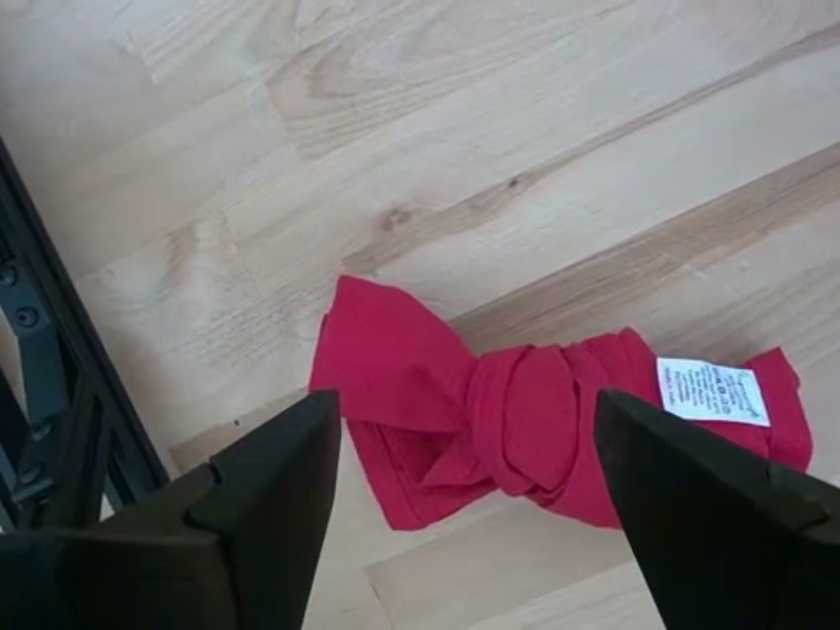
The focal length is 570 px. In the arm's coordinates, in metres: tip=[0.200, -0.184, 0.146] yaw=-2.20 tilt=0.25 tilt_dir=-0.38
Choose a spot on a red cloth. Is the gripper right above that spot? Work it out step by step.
Red cloth: at (469, 426)
Going straight down, the gripper lands at: (465, 323)
Offset right in the picture ≈ 0.001 m
Offset up in the picture ≈ -0.037 m
Picture right, in the arm's axes = (cos(yaw), sin(yaw)) = (cos(-2.20), sin(-2.20)) = (-0.589, -0.808)
Picture up, in the arm's axes = (-sin(yaw), cos(yaw)) = (0.808, -0.589)
Move = offset right × picture right + offset up × picture up = 0.001 × (-0.589, -0.808) + (-0.037) × (0.808, -0.589) = (-0.030, 0.021) m
New position = tip + move = (0.200, -0.184) + (-0.030, 0.021) = (0.170, -0.163) m
Distance to move = √((-0.030)² + 0.021²) = 0.037 m
Lined up (within 0.02 m)? 0.037 ≥ 0.02, so no
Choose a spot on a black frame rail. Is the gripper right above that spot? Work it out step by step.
Black frame rail: at (63, 452)
Going straight down, the gripper lands at: (465, 323)
Offset right in the picture ≈ -0.161 m
Offset up in the picture ≈ -0.047 m
Picture right, in the arm's axes = (cos(yaw), sin(yaw)) = (cos(-2.20), sin(-2.20)) = (-0.589, -0.808)
Picture up, in the arm's axes = (-sin(yaw), cos(yaw)) = (0.808, -0.589)
Move = offset right × picture right + offset up × picture up = -0.161 × (-0.589, -0.808) + (-0.047) × (0.808, -0.589) = (0.057, 0.158) m
New position = tip + move = (0.200, -0.184) + (0.057, 0.158) = (0.257, -0.026) m
Distance to move = √(0.057² + 0.158²) = 0.168 m
Lined up (within 0.02 m)? 0.168 ≥ 0.02, so no
